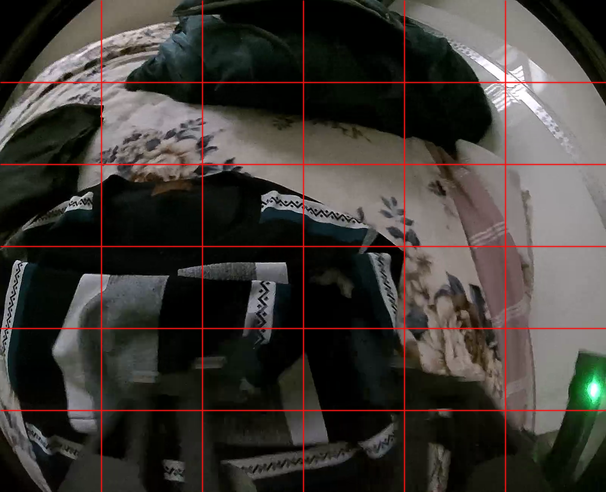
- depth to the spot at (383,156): 31.7 centimeters
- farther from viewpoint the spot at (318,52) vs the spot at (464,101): the spot at (464,101)
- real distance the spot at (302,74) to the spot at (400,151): 20.0 centimeters
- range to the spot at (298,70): 27.0 centimeters
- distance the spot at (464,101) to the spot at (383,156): 37.0 centimeters
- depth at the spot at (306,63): 26.1 centimeters
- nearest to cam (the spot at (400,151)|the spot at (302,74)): the spot at (302,74)
